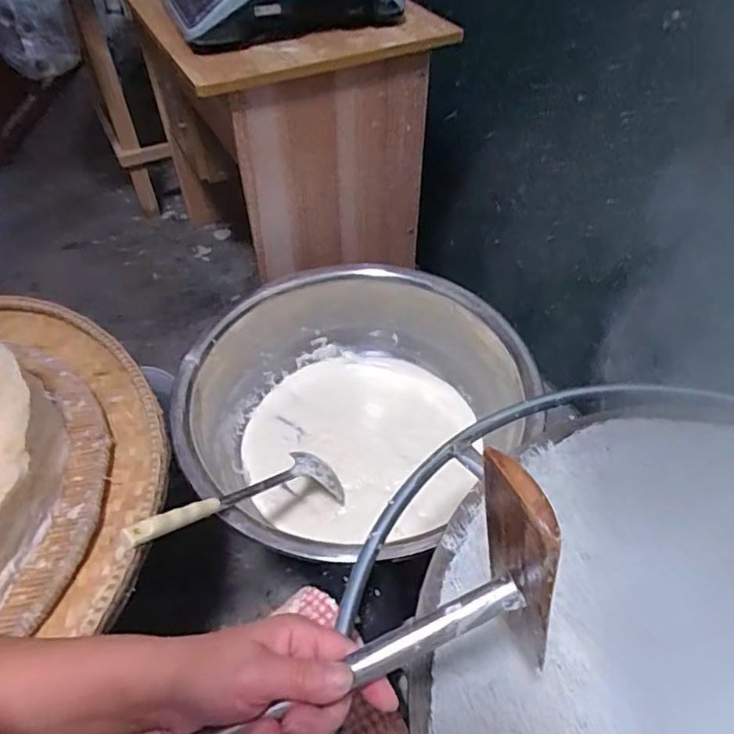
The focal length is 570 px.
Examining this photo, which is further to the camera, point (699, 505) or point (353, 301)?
point (353, 301)

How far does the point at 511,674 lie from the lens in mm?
451

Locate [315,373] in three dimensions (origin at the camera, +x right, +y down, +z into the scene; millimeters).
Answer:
(-98, 13, 1096)

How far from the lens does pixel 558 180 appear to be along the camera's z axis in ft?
3.55

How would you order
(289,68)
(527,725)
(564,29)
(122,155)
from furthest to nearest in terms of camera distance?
(122,155) → (564,29) → (289,68) → (527,725)

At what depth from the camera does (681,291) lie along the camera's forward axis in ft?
3.44

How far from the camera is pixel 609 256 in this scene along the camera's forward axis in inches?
43.01

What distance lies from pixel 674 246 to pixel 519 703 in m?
0.85

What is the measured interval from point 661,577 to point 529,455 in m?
0.16

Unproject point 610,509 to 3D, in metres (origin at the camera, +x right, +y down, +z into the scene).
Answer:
(0.234, 0.137, 0.550)

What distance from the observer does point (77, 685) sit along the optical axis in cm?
32.5

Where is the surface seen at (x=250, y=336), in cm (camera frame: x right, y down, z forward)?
(-20.5, -5.5, 101.0)

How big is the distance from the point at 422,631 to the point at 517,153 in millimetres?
970

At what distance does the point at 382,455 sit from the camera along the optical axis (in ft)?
3.18

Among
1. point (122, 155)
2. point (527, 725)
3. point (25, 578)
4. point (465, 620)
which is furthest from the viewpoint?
point (122, 155)

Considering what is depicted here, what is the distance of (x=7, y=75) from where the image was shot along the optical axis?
5.917ft

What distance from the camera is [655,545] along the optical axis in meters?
0.53

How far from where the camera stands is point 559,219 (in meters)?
1.13

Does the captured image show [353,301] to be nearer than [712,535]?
No

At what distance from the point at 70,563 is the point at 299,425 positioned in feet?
1.40

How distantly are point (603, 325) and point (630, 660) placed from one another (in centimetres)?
83.3

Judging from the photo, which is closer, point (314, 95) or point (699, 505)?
point (699, 505)

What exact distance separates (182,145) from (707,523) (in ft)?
5.05
